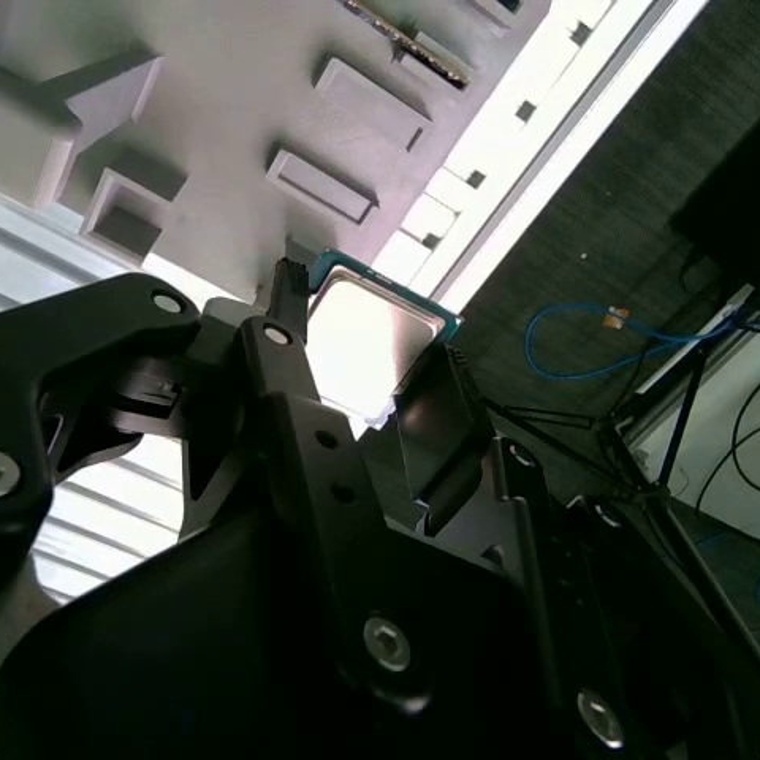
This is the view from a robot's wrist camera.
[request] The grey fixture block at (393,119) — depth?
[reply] 29.9 cm
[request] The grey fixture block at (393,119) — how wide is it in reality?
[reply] 1.8 cm
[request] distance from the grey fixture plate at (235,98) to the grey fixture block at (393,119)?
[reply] 7.7 cm
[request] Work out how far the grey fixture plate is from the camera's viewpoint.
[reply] 30.1 cm
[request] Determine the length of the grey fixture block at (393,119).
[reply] 5.5 cm
